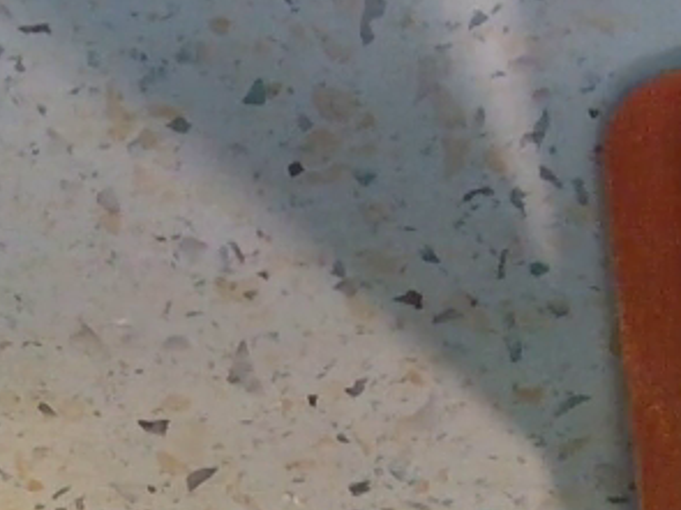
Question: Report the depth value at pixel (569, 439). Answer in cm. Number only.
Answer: 9.8

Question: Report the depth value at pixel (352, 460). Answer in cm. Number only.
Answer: 9.8

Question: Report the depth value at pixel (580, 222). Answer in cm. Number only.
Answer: 9.5

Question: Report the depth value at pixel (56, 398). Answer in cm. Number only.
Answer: 9.7

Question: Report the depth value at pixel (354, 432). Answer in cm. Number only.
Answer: 9.7

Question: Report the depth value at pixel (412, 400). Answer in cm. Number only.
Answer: 9.7

